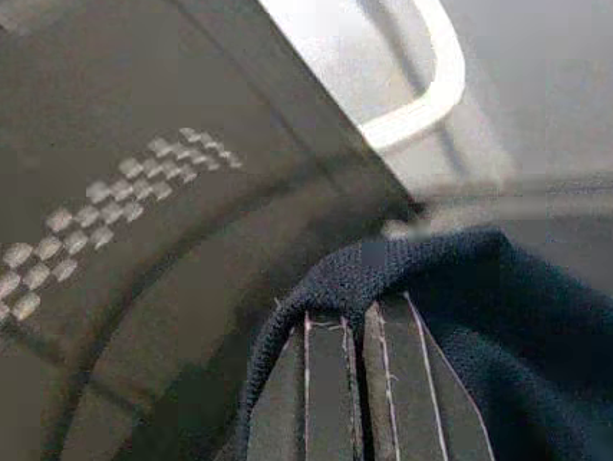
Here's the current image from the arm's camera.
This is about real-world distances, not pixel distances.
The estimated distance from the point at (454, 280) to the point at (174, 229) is 23.5 cm.
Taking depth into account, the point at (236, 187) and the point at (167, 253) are 5.9 cm apart.
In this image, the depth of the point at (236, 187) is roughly 34.8 cm.
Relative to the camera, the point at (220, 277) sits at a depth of 33.6 cm.
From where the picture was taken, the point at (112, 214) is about 30.1 cm away.
